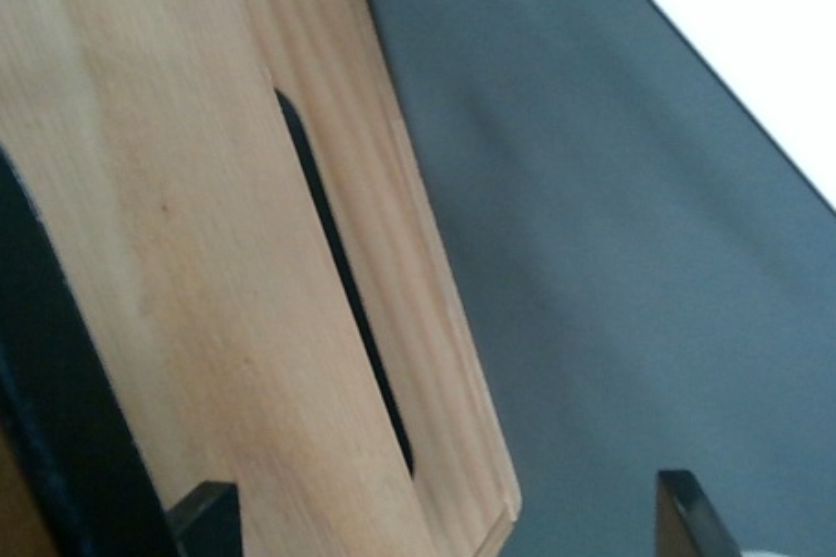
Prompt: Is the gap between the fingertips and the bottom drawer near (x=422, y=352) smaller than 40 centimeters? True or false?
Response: true

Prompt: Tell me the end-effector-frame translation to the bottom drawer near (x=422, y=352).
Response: Move the gripper 2.2 centimeters left, 2.6 centimeters down and 19.0 centimeters forward.

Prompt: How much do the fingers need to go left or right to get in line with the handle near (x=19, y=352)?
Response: 4.4 centimeters left, roughly.

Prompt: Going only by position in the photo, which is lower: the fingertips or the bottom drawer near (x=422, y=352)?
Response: In the photo, the fingertips appear lower than the bottom drawer near (x=422, y=352).

